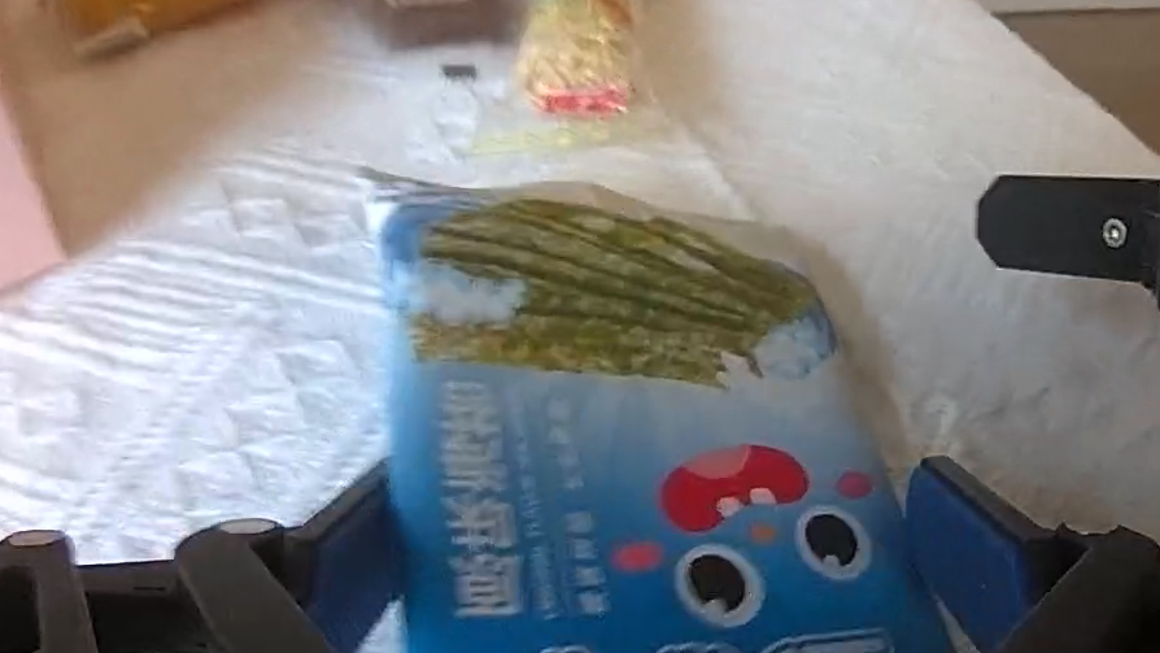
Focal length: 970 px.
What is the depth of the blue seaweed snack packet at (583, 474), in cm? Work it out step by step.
Actual size ≈ 7.0 cm
Endpoints: (390, 482), (881, 463)
Size in pixels = √((881 − 390)² + (482 − 463)²) = 491 px
Depth = focal length × actual size ÷ size in pixels = 970 × 7.0 ÷ 491 = 13.8 cm
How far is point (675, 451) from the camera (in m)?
0.137
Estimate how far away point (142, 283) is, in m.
0.188
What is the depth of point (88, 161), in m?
0.213
